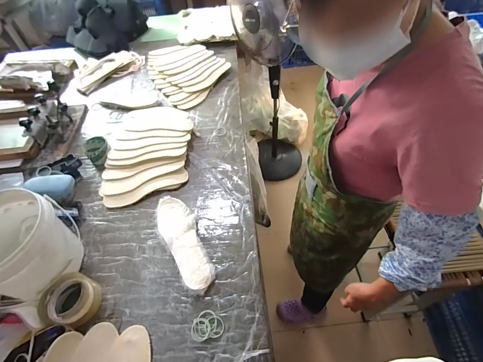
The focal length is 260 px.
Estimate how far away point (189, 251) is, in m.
0.686
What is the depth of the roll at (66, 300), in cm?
59.2
